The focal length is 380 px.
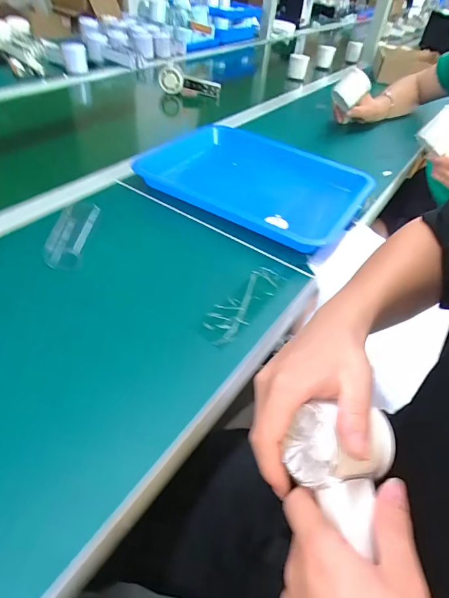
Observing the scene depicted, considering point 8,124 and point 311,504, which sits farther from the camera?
point 8,124

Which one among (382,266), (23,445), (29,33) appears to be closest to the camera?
(382,266)

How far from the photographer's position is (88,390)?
47.1 cm

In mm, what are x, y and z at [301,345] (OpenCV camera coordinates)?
(60, 36, 291)

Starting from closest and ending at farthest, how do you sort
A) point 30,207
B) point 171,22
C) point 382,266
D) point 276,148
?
point 382,266 < point 30,207 < point 276,148 < point 171,22

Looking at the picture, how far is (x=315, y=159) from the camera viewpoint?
0.668 meters

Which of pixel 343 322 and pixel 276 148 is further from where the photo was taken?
pixel 276 148

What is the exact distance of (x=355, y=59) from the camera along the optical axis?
1.466 metres

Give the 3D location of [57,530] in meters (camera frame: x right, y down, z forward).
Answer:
(-0.183, 0.255, 0.412)

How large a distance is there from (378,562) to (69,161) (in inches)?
46.59

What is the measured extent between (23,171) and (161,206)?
0.714 meters

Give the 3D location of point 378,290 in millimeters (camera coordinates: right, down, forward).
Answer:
(135, -8, 329)

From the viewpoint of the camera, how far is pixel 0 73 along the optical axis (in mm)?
976

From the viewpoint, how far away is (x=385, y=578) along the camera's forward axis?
19.5 centimetres

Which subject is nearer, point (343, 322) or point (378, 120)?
point (343, 322)

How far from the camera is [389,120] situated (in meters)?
0.962

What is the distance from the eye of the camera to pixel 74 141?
3.541 feet

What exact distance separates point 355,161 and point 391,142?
10.4 centimetres

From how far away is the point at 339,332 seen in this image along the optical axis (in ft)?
0.960

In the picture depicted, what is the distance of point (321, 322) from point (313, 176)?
17.22 inches

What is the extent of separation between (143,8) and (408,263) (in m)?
1.527

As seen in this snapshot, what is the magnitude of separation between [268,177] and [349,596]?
635 mm

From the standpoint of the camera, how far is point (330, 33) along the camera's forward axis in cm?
215.9
